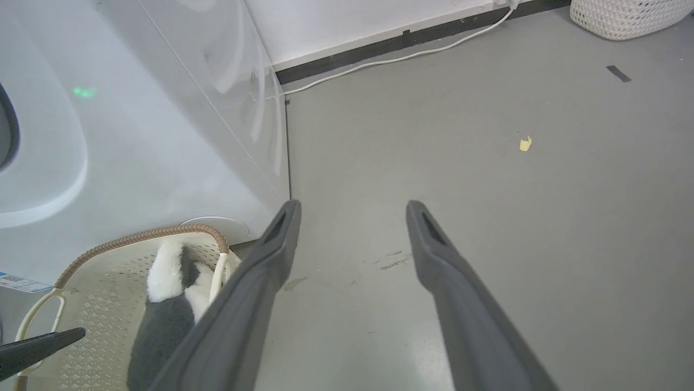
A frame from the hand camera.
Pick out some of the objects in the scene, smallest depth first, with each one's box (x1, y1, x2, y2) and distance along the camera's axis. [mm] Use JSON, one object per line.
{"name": "white washing machine", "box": [0, 0, 290, 292], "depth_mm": 258}
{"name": "gray and white plush", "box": [127, 241, 213, 391], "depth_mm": 379}
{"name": "white laundry basket", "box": [15, 224, 240, 391], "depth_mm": 436}

